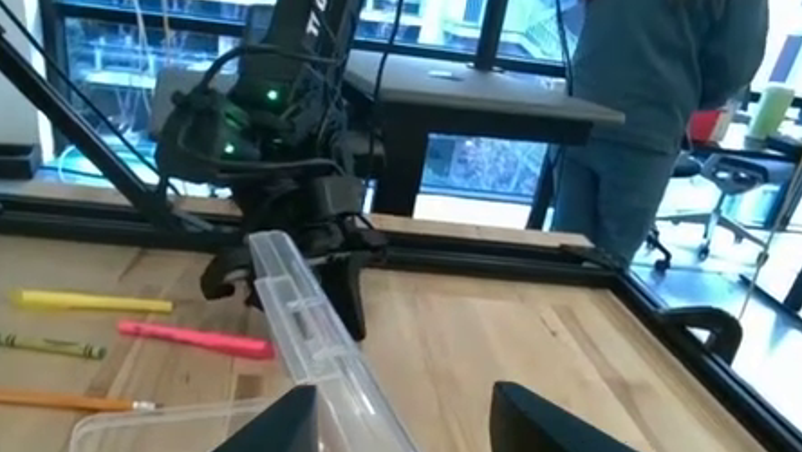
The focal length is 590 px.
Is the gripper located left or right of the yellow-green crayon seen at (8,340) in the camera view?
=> right
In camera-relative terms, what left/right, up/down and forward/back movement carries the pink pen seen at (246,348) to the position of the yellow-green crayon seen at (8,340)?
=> left: 17.8 cm, up: 0.7 cm and back: 3.2 cm
